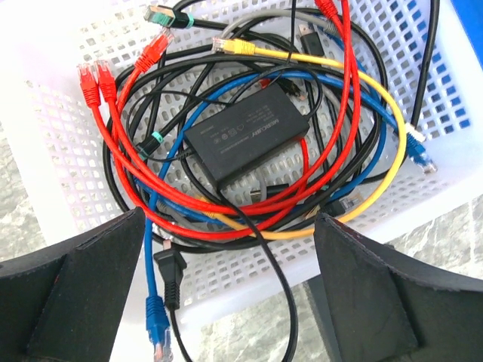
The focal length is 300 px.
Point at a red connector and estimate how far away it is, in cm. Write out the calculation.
Position in the image: (152, 53)
Endpoints: (137, 68), (171, 34)
Apparent size = √((171 − 137)² + (68 − 34)²) = 48 px
Actual size ≈ 4.3 cm
Distance from the camera = focal length × actual size / apparent size = 300 × 4.3 / 48 = 26.9 cm
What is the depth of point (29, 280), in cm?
6.9
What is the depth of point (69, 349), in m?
0.086
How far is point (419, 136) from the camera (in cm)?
26.7
